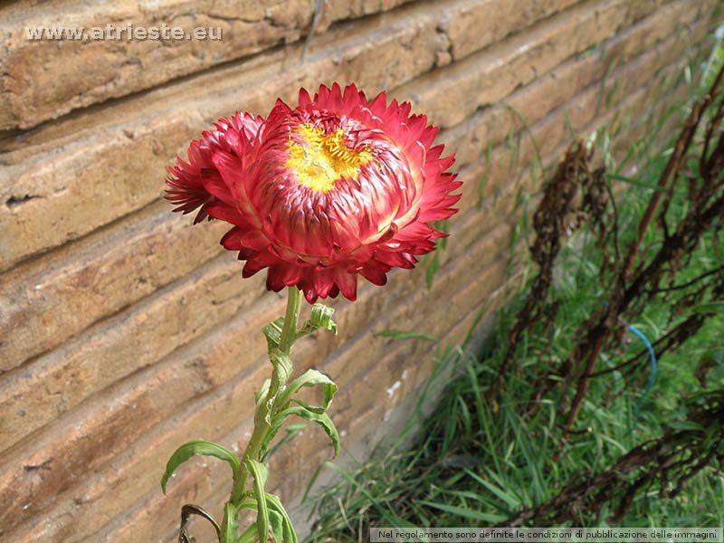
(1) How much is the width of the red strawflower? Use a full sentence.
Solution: The real width of the red strawflower is roughly 7.0 cm.
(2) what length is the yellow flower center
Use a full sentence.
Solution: End to end, the yellow flower center spans about 2.0 cm.
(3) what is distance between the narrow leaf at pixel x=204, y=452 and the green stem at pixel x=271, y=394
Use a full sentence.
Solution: Going straight from the narrow leaf at pixel x=204, y=452 to the green stem at pixel x=271, y=394 covers 3.8 cm.
